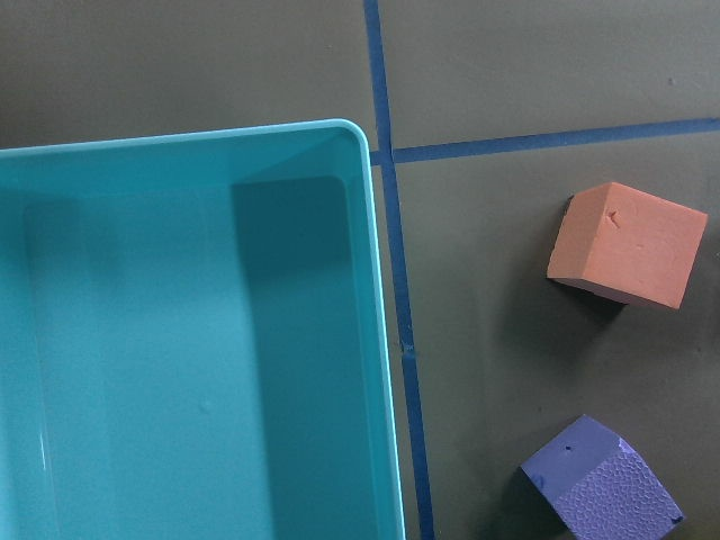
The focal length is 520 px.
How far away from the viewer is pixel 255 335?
36.2 centimetres

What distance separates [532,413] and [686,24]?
0.981 feet

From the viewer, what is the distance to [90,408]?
35.9 cm

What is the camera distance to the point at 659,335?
0.375 meters

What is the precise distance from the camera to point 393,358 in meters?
0.369

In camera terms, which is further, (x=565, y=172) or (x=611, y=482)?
(x=565, y=172)

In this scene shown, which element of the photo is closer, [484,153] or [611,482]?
[611,482]

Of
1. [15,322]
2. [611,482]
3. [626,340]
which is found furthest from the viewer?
[626,340]

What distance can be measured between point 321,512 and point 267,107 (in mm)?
284

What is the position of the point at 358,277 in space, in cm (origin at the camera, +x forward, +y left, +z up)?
(35.4, 0.2, -0.3)

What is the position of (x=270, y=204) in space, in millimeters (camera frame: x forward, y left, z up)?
(361, 62, 48)

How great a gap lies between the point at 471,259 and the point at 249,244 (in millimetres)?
156

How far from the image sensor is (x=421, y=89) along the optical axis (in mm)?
365

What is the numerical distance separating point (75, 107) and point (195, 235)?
119 mm

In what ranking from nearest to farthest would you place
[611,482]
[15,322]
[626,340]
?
[611,482] < [15,322] < [626,340]

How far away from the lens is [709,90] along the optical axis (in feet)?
1.224

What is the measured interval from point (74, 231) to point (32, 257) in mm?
34

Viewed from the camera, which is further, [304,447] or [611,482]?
[304,447]

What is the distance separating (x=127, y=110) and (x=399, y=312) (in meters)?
0.233

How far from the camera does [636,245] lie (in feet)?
1.033

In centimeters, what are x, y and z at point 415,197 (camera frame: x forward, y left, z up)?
(36.7, -3.9, 5.3)

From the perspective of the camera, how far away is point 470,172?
0.368 metres

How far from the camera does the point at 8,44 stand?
0.354m
